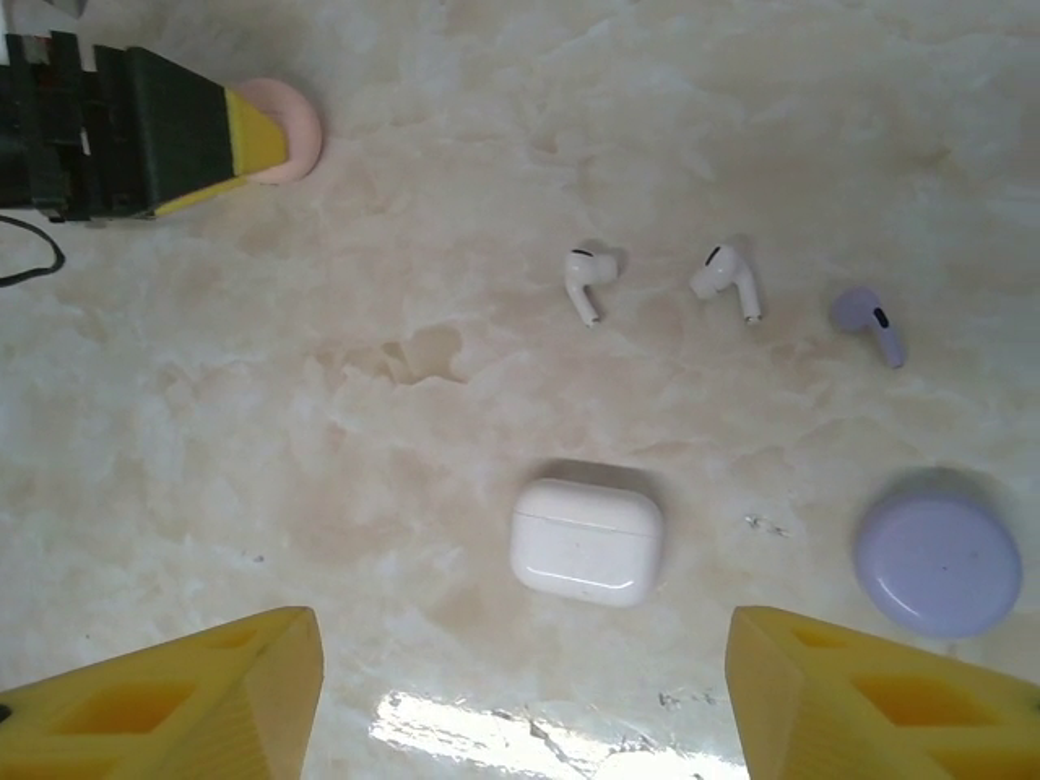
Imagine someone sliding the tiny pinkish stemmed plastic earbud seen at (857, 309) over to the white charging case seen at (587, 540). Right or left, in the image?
left
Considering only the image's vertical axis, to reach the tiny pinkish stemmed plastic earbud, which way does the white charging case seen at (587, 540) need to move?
up
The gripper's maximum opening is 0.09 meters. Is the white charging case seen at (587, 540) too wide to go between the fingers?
no
